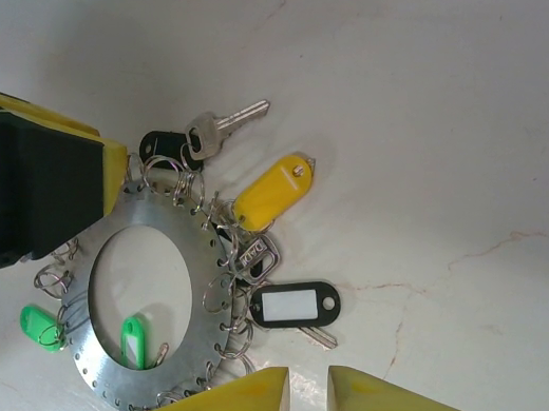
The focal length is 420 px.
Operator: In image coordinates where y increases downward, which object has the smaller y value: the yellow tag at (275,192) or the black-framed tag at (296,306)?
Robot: the yellow tag
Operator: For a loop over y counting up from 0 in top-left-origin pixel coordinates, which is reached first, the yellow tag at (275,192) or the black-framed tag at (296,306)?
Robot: the yellow tag
